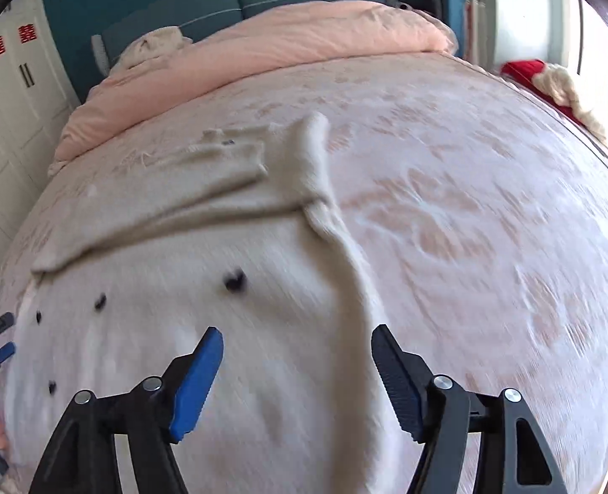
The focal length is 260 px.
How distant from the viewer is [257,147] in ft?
1.056

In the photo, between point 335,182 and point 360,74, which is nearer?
point 335,182

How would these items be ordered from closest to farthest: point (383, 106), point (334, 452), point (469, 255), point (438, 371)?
point (334, 452) < point (438, 371) < point (469, 255) < point (383, 106)

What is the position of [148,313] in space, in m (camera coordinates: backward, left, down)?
(-0.200, 0.140, 0.058)

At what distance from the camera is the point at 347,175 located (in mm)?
281

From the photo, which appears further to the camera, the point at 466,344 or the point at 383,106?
the point at 383,106

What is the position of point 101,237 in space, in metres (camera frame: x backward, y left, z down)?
(-0.279, 0.275, -0.019)

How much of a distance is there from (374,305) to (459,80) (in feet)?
2.527

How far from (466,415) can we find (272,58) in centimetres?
92.6

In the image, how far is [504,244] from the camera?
0.195 meters

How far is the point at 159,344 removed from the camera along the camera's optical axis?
179 mm

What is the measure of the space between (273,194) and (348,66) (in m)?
0.676

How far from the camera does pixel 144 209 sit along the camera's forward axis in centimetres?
30.2

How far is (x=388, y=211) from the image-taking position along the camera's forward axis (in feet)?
0.781

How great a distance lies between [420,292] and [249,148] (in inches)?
10.77

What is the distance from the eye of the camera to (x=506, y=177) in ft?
0.844

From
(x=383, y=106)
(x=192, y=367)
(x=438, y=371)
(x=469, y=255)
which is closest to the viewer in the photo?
(x=192, y=367)

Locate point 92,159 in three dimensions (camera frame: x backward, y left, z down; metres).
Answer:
(-0.563, 0.632, -0.280)

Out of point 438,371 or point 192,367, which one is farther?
point 438,371

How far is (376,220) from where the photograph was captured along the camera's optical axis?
23.2 centimetres

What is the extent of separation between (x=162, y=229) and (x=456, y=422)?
0.305 metres

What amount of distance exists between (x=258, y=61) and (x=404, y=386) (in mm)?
896

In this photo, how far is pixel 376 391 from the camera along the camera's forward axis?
139mm
